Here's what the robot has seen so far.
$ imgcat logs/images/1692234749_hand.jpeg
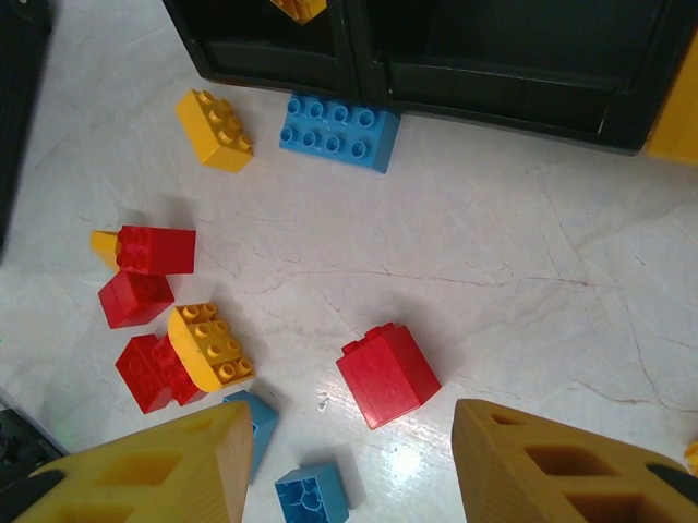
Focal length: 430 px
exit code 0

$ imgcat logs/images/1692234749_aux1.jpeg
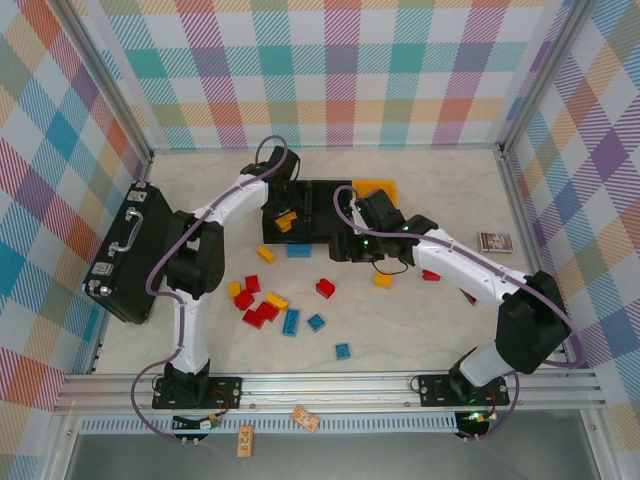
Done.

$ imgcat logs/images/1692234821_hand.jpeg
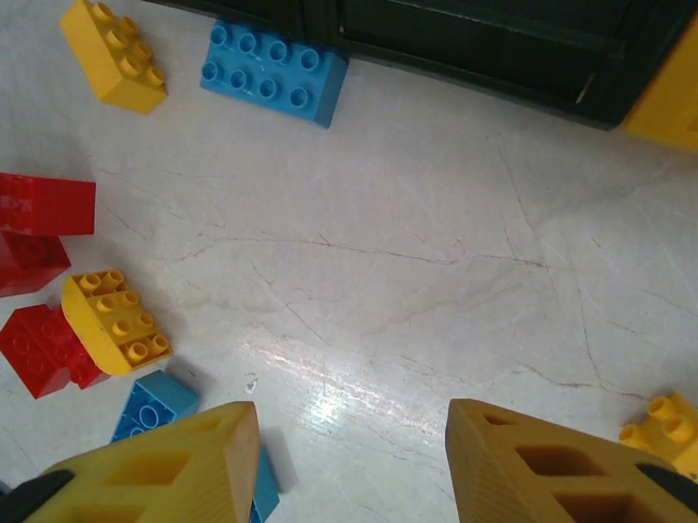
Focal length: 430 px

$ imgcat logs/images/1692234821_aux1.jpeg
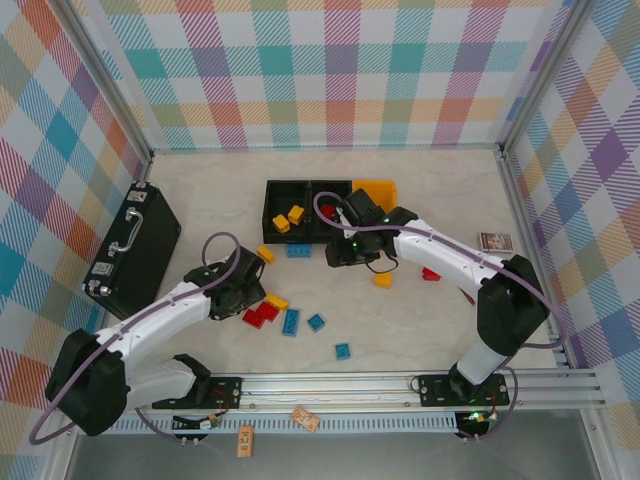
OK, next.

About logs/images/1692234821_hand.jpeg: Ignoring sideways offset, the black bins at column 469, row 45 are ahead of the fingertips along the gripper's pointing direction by 9.7 cm.
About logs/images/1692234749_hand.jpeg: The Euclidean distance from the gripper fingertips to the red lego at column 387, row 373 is 11.7 cm.
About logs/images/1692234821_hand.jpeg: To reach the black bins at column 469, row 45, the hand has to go right.
